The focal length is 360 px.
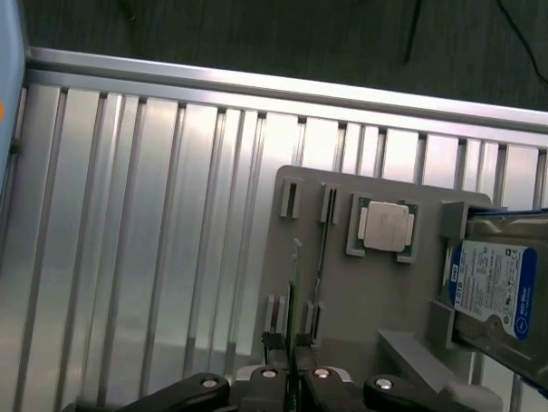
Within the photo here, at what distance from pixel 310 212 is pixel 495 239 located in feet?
0.494

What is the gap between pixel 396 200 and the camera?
33.9cm

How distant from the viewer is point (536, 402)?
342 millimetres

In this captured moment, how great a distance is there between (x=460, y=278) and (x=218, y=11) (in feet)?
4.037

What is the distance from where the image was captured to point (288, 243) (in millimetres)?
336

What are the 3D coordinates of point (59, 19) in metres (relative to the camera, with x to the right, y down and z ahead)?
(-0.738, -0.640, 1.213)

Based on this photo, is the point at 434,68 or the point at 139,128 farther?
the point at 434,68

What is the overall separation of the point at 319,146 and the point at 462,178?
0.144 meters

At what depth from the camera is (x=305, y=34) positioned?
4.027 feet

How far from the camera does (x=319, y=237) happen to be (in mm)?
336

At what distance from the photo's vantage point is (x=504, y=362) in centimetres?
23.5

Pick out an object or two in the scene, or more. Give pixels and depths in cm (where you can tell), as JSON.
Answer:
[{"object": "grey holder tray", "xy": [362, 307], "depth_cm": 33.4}, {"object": "blue-labelled hard drive", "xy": [497, 280], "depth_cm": 25.2}, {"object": "silver-lidded processor chip", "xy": [387, 227], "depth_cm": 32.4}, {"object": "ram", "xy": [293, 297]}]

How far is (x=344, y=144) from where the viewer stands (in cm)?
35.0

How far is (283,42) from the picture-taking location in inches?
48.17

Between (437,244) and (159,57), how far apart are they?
1161 millimetres

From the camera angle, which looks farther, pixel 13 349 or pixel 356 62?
pixel 356 62

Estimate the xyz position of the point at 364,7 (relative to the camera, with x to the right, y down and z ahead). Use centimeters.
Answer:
(31.4, -68.6, 124.0)
